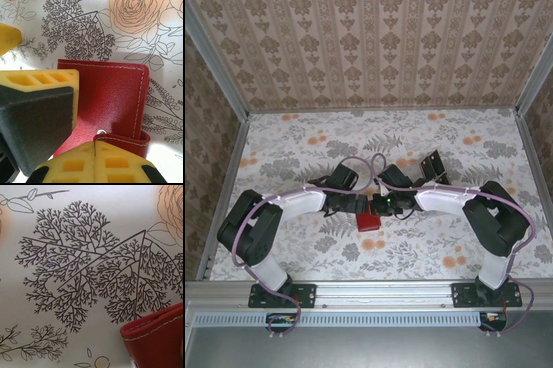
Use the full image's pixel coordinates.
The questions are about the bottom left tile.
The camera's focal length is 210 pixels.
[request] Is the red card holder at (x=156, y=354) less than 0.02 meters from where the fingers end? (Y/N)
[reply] N
